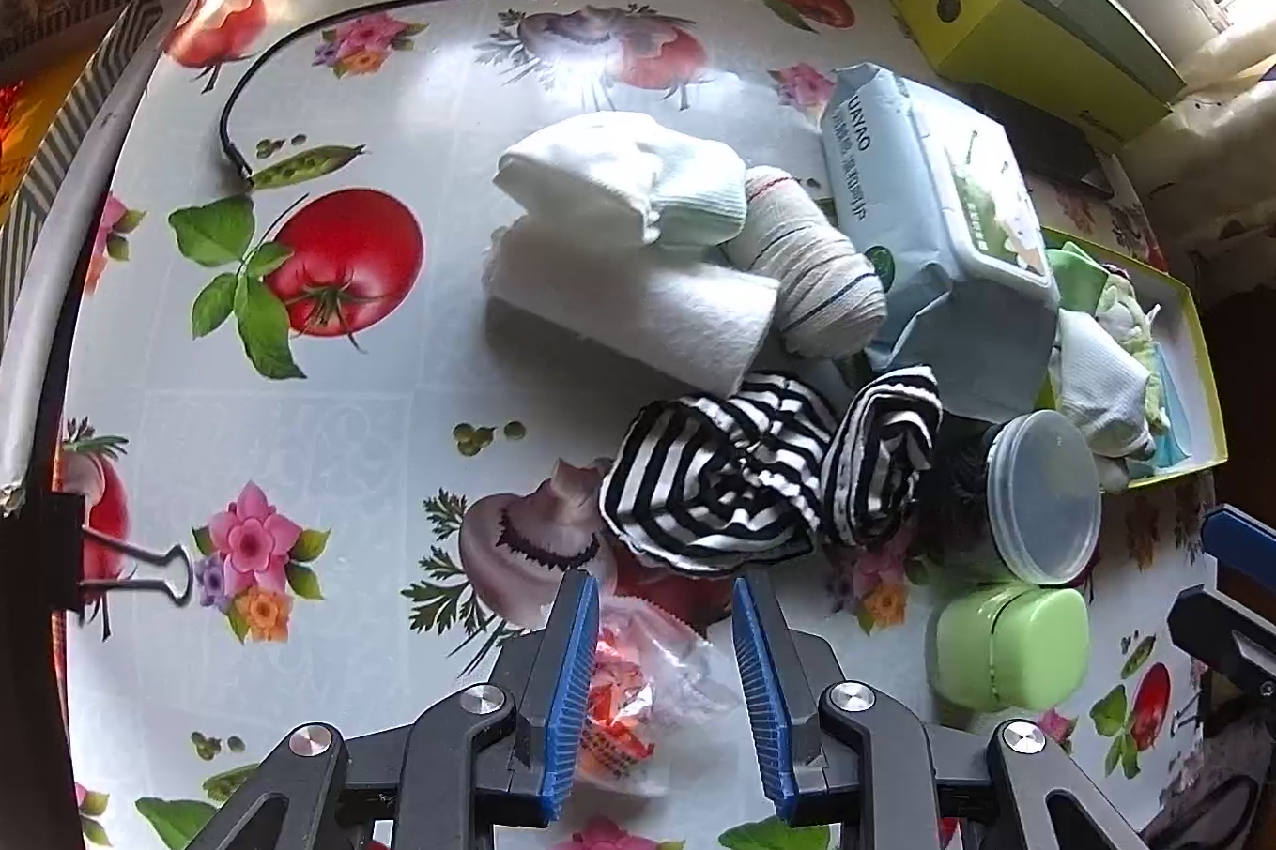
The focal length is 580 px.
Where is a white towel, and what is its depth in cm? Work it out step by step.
Position in the image: (676, 313)
Edge pixels: (487, 263), (763, 341)
Size in the image = sqrt((763 - 487)^2 + (341 - 263)^2) = 287 px
Physical size ≈ 10.0 cm
Depth = focal length * physical size / size in the image = 580 * 10.0 / 287 = 20.2 cm
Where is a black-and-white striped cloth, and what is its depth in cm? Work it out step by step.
Position in the image: (713, 483)
Edge pixels: (601, 506), (825, 452)
Size in the image = sqrt((825 - 601)^2 + (506 - 452)^2) = 230 px
Physical size ≈ 8.4 cm
Depth = focal length * physical size / size in the image = 580 * 8.4 / 230 = 21.2 cm
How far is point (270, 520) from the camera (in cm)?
17.2
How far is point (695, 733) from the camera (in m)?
0.197
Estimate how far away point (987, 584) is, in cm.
21.8
